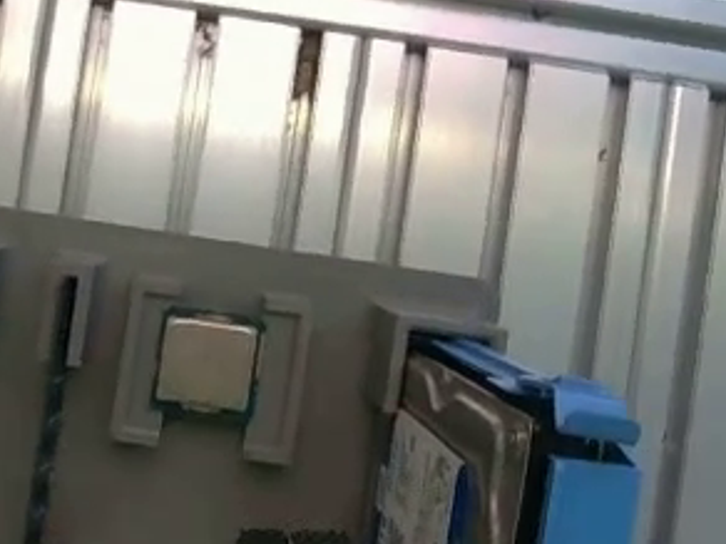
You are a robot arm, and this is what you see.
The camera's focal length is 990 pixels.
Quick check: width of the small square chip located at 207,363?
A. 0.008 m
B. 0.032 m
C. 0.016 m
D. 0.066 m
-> B
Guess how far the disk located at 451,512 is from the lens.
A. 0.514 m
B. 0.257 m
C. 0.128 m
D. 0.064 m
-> B
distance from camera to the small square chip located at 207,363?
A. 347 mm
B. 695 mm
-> A
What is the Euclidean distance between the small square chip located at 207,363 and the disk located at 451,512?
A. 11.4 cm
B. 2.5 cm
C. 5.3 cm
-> A
